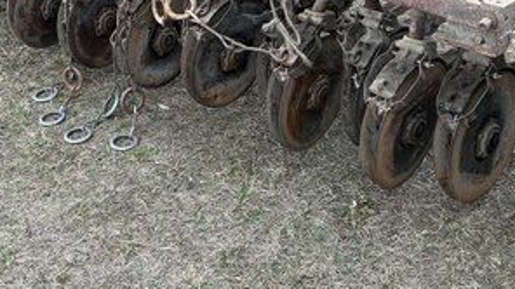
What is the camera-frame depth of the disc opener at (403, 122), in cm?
231.7
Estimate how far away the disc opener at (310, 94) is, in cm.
248.5
